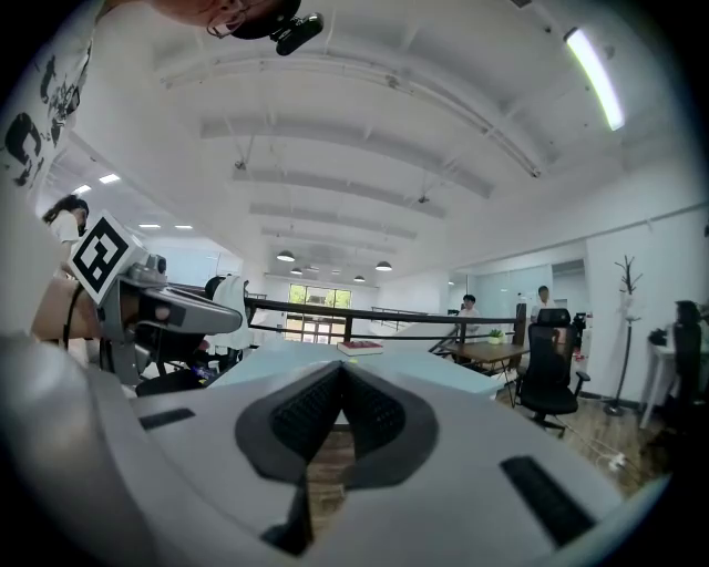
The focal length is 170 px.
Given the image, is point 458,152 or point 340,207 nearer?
point 458,152

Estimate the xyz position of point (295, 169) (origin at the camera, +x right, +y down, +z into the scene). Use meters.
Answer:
(-1.121, -2.449, 3.162)

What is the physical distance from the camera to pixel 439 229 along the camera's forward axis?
180.63 inches

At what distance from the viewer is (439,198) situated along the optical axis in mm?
3552

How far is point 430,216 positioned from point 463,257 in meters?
1.47

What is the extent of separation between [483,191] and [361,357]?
13.627 ft

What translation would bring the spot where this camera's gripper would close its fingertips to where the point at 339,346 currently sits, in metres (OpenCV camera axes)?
(-0.043, 0.377, 0.983)

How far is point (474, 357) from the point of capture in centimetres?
108.5

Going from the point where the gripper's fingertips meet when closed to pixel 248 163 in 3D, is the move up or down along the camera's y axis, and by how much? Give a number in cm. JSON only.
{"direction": "up", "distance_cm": 251.9}

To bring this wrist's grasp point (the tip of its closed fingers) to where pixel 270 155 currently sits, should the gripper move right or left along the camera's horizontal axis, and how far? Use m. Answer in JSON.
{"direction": "left", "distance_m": 1.451}

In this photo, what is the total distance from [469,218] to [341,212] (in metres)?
3.45

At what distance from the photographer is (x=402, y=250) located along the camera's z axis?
634.7cm

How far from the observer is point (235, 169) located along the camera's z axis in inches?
110.16

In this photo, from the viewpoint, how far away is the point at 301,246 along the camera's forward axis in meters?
6.27

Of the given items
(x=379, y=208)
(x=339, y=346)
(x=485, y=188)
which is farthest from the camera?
(x=379, y=208)

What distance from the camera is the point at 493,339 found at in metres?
1.52

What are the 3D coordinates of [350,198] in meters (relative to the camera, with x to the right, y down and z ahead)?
(0.095, -2.133, 4.002)

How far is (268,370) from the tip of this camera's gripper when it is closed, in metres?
0.69

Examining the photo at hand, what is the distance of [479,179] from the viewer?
2.59m

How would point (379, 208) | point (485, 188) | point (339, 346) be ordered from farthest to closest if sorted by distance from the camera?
point (379, 208) > point (485, 188) > point (339, 346)

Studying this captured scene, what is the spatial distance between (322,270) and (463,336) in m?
5.56

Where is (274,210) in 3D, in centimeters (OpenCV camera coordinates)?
(-212.5, -209.5, 446.7)

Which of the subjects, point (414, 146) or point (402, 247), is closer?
point (414, 146)

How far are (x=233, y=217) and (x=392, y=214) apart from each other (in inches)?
175.79

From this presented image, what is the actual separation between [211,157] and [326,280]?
5.32m

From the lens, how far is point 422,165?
2.48 meters

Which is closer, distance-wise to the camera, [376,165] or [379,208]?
[376,165]
